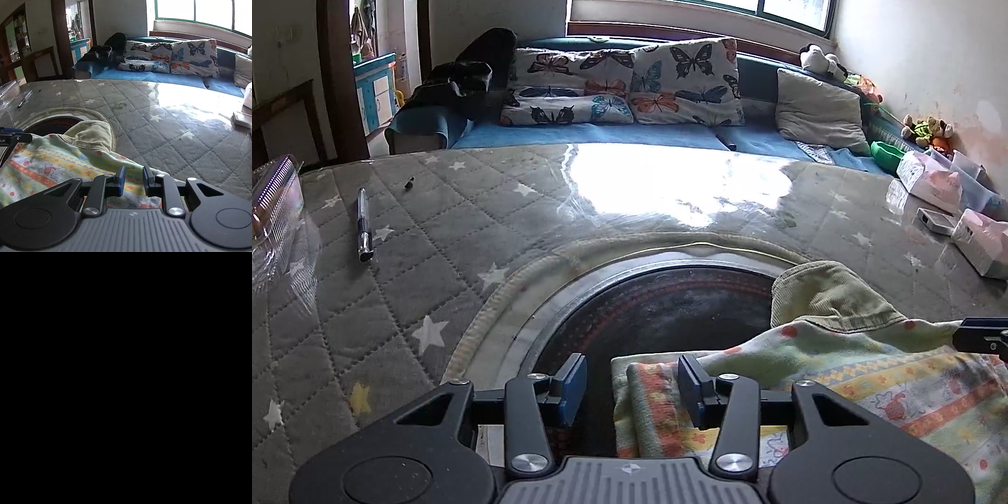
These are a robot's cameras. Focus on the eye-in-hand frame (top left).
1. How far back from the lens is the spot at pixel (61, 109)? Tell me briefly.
In camera coordinates, the spot at pixel (61, 109) has a depth of 35.6 cm.
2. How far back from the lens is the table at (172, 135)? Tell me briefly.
In camera coordinates, the table at (172, 135) has a depth of 24.6 cm.
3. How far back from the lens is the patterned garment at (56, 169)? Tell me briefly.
In camera coordinates, the patterned garment at (56, 169) has a depth of 18.1 cm.
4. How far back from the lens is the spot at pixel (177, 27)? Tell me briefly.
In camera coordinates, the spot at pixel (177, 27) has a depth of 187.7 cm.
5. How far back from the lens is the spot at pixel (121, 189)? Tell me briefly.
In camera coordinates, the spot at pixel (121, 189) has a depth of 8.8 cm.
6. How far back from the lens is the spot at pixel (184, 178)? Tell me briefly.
In camera coordinates, the spot at pixel (184, 178) has a depth of 17.8 cm.
